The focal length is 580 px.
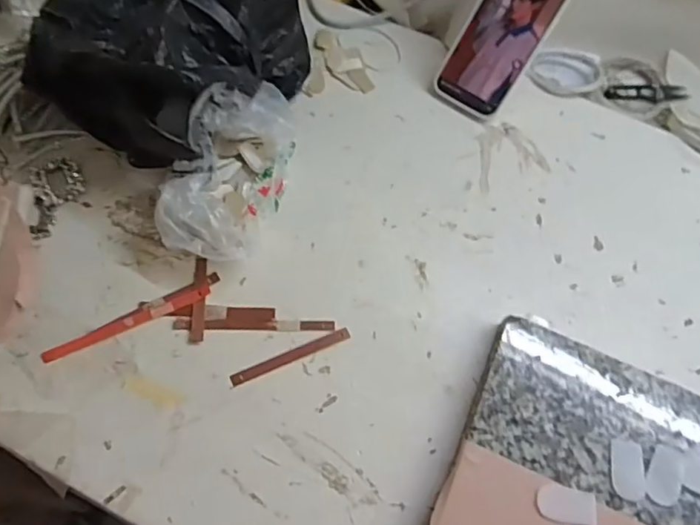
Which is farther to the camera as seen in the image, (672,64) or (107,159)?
(672,64)

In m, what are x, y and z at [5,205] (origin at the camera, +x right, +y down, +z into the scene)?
(-0.310, -0.052, 0.500)

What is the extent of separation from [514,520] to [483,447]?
0.054 m

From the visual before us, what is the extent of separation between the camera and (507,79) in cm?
62.9

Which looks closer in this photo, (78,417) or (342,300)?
(78,417)

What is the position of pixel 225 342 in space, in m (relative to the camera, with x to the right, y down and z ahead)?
(-0.108, 0.070, 0.492)

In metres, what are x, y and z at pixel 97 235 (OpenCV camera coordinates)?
(-0.237, -0.025, 0.527)

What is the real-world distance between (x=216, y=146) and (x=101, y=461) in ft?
1.008

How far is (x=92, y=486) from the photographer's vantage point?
42.4cm

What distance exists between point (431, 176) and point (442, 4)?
25.4 cm

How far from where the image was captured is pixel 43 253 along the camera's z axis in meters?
0.511

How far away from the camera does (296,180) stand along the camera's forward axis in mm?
577

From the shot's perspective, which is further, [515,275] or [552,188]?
[552,188]

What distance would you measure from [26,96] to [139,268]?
0.223 meters

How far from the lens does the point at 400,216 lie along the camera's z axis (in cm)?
57.9

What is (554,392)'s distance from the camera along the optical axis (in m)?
0.484

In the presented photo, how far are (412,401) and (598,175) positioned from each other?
0.331 metres

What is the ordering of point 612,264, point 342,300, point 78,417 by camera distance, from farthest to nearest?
point 612,264 → point 342,300 → point 78,417

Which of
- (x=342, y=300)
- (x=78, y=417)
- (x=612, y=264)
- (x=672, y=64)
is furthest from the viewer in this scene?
(x=672, y=64)

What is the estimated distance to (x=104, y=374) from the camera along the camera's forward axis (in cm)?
46.6

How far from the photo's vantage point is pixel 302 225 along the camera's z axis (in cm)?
55.7

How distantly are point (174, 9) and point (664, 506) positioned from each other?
55.7cm

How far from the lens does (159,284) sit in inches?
20.14
